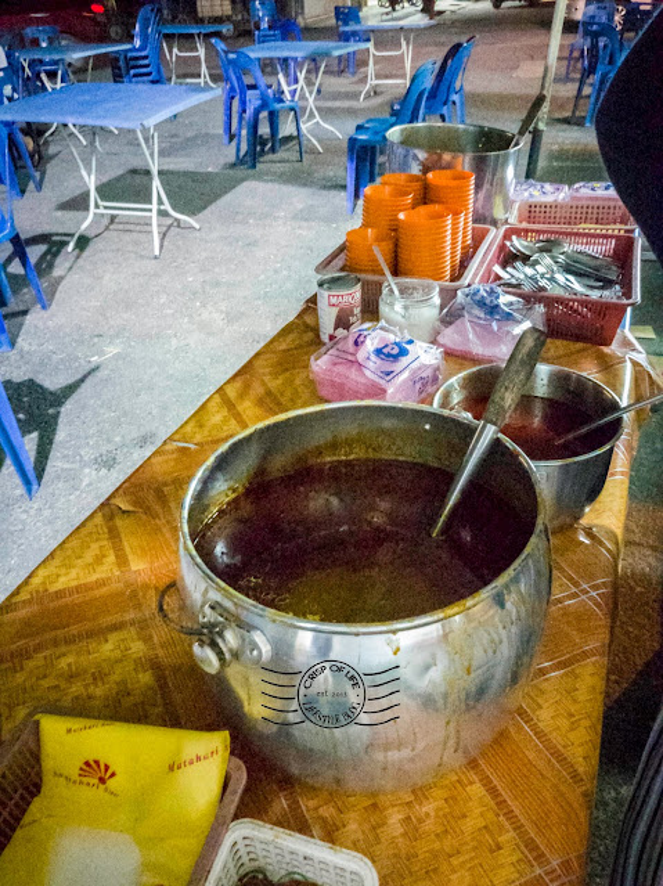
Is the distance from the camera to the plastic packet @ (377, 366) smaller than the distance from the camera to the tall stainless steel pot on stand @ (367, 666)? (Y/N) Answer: N.
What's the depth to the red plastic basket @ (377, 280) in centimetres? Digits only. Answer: 137.8
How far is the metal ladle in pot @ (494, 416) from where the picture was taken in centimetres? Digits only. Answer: 78.9
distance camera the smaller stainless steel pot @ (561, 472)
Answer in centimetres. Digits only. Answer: 91.4
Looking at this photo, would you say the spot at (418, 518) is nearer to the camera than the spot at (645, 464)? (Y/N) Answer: Y.
